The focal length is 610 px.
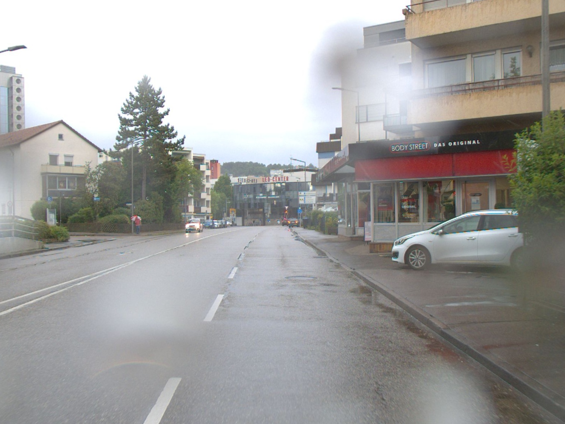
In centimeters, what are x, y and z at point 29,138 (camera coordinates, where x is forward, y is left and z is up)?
(6648, 2765, 767)

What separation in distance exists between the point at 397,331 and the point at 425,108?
1352 centimetres

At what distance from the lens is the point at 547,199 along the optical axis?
892 centimetres

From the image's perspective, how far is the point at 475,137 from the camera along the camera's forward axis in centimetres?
1957

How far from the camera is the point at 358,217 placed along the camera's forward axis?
100 ft

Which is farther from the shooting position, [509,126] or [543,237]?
[509,126]

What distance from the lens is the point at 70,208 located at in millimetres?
62296

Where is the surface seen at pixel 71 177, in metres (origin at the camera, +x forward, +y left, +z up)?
(67.72, 23.46, 3.70)

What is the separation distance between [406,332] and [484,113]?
13.0 m

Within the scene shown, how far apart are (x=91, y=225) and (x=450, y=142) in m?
43.2

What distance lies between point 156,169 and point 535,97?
53099 mm

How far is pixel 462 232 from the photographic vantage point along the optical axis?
15.3 m

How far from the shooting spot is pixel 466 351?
6788mm

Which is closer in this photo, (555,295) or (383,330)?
(383,330)

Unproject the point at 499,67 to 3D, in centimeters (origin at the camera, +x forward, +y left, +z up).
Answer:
(2059, -739, 466)

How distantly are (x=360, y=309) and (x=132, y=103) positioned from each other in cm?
6476

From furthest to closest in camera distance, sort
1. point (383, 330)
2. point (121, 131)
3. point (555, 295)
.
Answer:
point (121, 131), point (555, 295), point (383, 330)

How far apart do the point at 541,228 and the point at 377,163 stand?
12446 millimetres

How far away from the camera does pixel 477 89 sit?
19474mm

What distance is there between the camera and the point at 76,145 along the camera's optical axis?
228 ft

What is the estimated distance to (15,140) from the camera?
230 feet

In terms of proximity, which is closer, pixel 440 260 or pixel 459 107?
pixel 440 260

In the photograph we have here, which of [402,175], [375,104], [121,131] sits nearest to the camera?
[402,175]
